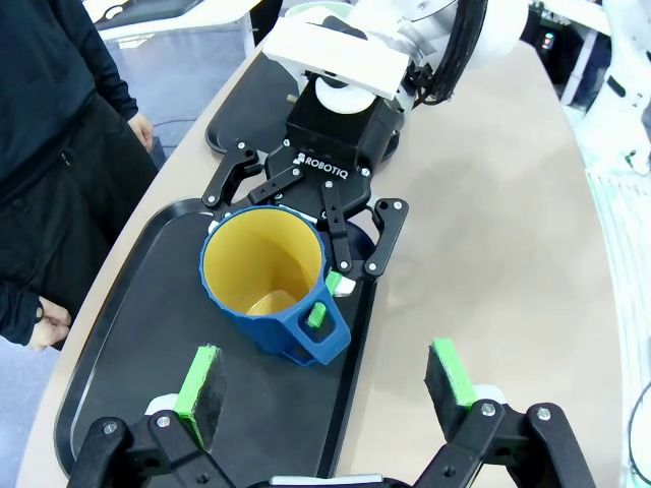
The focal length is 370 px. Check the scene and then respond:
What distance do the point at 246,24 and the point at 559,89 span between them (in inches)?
77.28

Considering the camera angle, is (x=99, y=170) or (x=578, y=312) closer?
(x=578, y=312)

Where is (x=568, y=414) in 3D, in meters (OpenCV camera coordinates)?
(0.233, 0.156, 0.274)

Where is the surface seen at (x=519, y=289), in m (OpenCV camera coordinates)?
(0.205, 0.040, 0.352)

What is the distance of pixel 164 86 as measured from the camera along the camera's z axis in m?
2.278

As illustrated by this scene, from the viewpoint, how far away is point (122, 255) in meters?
0.389

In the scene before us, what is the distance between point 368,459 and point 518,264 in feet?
0.839

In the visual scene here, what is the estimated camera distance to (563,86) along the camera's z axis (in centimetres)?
186.0

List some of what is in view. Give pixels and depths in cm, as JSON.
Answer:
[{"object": "mug", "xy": [267, 295], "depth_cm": 31.3}]

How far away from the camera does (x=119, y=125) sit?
51.2 cm

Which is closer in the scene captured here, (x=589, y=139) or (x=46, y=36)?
(x=46, y=36)

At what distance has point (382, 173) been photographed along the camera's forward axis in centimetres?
44.4

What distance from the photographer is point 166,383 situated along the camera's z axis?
304 millimetres

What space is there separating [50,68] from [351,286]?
18.66 inches

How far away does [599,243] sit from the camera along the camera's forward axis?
15.00 inches

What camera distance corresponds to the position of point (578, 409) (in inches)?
10.84

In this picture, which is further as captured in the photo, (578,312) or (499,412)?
(578,312)

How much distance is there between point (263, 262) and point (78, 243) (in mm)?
358
